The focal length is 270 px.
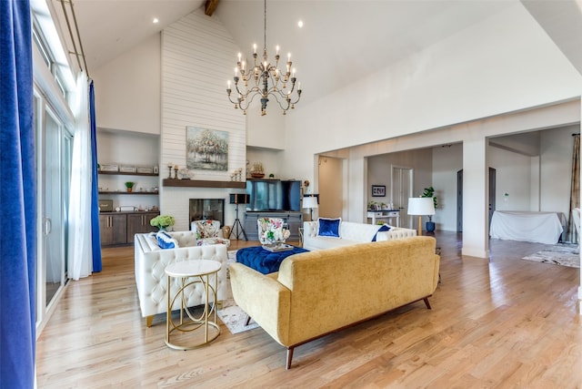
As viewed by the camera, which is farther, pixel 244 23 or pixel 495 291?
pixel 244 23

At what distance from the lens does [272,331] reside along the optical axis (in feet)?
6.49

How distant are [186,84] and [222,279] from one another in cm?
602

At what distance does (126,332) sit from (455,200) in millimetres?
10124

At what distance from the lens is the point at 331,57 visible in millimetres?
6293

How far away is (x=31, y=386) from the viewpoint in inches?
41.8

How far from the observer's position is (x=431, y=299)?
327 cm

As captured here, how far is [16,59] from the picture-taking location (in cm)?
108

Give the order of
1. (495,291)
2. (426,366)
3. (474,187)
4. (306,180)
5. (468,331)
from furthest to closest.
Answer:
(306,180), (474,187), (495,291), (468,331), (426,366)

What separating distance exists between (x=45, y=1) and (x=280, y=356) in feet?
11.6

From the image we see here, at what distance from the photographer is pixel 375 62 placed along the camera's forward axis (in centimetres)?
578

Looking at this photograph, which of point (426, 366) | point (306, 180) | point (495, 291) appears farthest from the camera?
point (306, 180)

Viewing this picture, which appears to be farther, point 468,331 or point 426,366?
point 468,331

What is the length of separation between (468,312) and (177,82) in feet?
24.9

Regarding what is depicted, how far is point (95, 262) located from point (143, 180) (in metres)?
3.27

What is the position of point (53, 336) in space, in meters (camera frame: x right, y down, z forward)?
(-2.13, 1.27, 2.39)

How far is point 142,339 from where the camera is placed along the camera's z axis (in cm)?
237

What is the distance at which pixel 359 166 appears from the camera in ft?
27.0

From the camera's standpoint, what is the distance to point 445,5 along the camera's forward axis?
172 inches

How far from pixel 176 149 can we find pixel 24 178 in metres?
6.16

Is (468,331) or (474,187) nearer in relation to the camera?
(468,331)

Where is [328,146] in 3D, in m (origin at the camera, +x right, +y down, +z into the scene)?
(1.01, -1.29, 7.18)

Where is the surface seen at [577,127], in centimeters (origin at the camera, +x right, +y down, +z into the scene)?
(780, -181, 727)
